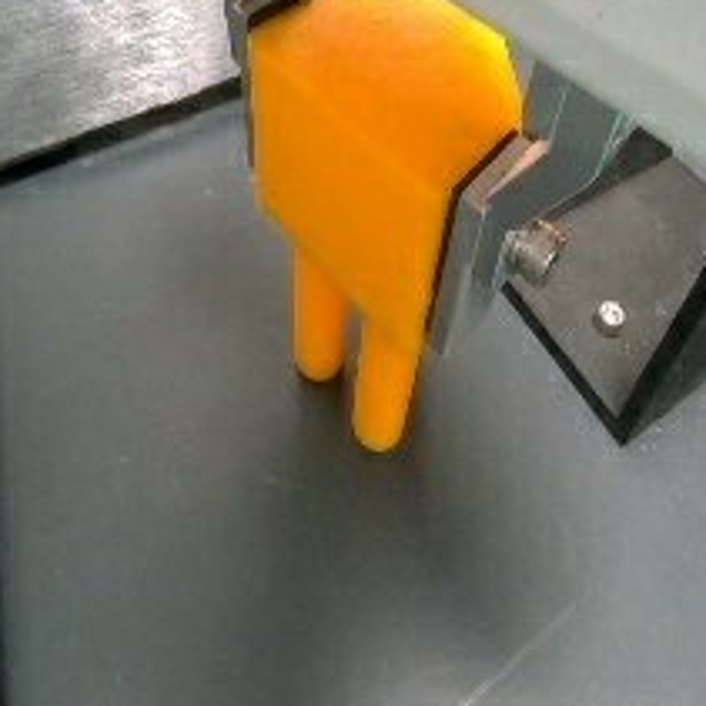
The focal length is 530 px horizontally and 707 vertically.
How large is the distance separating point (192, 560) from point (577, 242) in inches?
7.40

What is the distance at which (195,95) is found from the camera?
0.28 m

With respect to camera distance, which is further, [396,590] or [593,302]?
[593,302]

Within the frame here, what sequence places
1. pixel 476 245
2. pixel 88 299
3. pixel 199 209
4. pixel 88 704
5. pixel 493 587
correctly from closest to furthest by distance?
pixel 476 245 → pixel 88 704 → pixel 493 587 → pixel 88 299 → pixel 199 209

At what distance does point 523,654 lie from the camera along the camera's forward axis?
0.16m

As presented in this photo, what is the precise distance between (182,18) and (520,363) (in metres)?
0.22

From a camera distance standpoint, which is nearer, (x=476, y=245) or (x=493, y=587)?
(x=476, y=245)

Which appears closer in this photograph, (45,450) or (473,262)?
(473,262)

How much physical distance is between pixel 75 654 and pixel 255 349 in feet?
0.33

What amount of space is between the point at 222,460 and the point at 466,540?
8.6 cm

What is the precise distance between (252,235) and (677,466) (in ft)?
0.60

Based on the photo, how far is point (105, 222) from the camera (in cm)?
24.0

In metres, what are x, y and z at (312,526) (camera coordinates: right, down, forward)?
(-0.014, 0.044, 0.176)

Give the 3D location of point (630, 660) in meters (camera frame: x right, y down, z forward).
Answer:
(0.083, 0.069, 0.162)

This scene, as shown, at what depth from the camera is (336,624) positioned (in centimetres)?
16.2

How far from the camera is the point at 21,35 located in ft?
0.80

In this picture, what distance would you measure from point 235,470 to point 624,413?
139mm

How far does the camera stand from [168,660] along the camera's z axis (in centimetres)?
15.4

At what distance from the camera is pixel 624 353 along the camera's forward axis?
0.684ft

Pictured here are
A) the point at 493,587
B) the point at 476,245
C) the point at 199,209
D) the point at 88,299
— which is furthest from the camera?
the point at 199,209

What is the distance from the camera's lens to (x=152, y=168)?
26.0cm

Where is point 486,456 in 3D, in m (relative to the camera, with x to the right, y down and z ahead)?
(0.048, 0.028, 0.192)

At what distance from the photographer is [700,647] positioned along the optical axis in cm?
16.5
